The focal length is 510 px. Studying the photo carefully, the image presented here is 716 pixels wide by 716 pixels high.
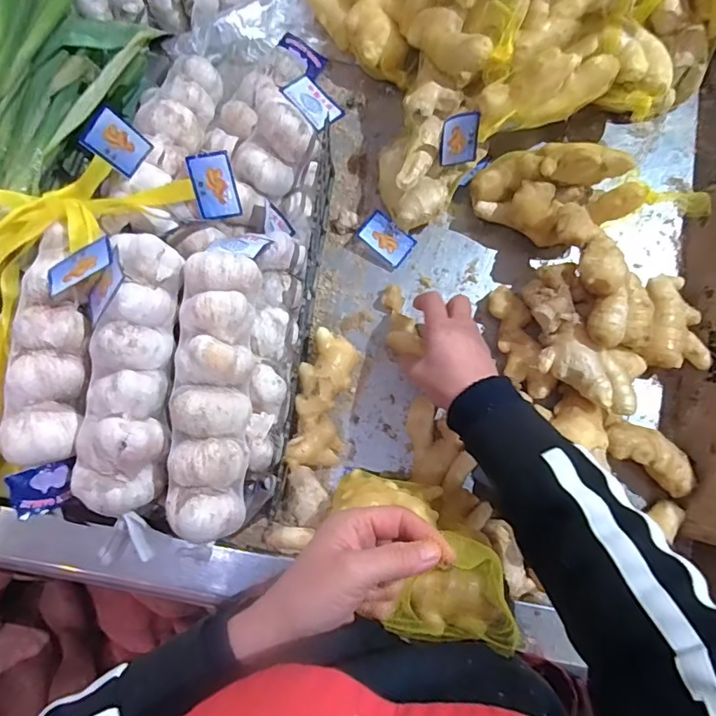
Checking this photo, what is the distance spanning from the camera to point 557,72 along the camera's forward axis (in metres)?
0.493

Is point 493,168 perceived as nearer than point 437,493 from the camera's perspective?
No

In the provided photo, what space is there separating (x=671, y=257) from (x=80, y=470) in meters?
0.627

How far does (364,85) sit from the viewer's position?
606mm

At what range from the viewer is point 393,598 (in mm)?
333

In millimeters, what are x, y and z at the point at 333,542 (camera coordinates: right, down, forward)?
(-15, 115, 316)

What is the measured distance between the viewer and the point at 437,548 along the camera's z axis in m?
0.318

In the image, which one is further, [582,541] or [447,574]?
[447,574]

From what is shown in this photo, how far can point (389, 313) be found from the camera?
1.845 feet

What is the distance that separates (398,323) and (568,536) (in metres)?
0.285

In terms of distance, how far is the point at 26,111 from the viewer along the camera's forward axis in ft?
1.529

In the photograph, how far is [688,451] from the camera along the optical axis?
0.521 metres

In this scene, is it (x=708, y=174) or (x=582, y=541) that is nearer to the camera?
(x=582, y=541)

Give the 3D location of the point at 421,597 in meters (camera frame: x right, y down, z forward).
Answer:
(0.053, 0.200, 0.421)

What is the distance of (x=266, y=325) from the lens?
1.528ft

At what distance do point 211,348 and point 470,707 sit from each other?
28.6 centimetres

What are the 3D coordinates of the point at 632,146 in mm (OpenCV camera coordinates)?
(322, -248, 598)

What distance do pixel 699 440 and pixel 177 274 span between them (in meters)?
0.529

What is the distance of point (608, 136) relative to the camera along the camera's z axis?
1.970 feet

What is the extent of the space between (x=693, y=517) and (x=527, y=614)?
0.622 ft

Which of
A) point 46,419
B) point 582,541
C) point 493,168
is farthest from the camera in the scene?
point 493,168

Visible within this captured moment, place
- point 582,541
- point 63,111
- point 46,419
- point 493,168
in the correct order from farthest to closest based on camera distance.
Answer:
point 493,168 > point 63,111 > point 46,419 > point 582,541

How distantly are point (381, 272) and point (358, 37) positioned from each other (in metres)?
0.264
